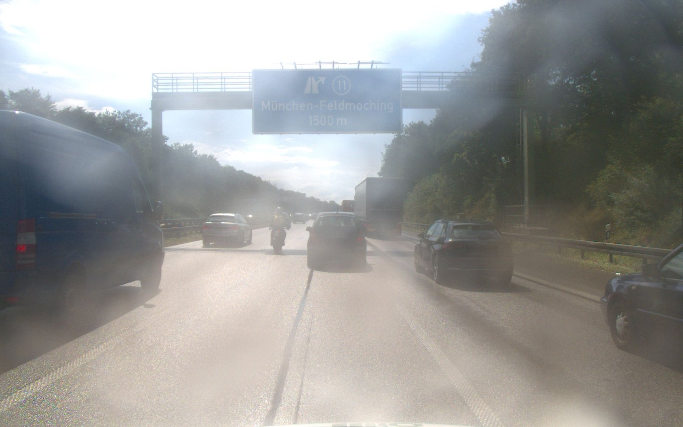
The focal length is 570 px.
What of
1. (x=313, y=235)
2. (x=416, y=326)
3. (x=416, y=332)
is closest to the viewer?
(x=416, y=332)

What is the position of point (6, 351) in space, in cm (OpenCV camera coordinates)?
(-372, 147, 629)

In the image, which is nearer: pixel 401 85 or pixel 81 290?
pixel 81 290

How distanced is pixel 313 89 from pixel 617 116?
17.4 meters

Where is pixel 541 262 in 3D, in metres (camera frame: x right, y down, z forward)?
(6.68, 1.70, 19.70)

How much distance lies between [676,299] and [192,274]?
37.1ft

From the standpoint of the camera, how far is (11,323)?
622cm

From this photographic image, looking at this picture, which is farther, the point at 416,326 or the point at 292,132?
the point at 292,132

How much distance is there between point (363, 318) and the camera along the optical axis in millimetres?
8690

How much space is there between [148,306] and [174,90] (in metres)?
24.1

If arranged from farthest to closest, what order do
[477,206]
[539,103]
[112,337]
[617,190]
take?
[477,206]
[539,103]
[617,190]
[112,337]

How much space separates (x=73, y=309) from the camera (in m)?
7.48

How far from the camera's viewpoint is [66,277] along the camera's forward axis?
771 centimetres

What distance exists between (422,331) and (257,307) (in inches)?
123

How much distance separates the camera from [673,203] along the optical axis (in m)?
21.8

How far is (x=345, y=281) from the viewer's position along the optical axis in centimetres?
1338

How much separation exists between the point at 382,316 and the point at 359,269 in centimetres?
754

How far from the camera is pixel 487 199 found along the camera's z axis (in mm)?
50261

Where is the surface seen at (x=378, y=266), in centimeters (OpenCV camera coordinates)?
(93, 160, 1699)

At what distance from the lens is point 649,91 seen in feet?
120

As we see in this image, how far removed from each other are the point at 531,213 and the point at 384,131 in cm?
911

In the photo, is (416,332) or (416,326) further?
(416,326)

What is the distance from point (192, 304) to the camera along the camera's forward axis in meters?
9.75
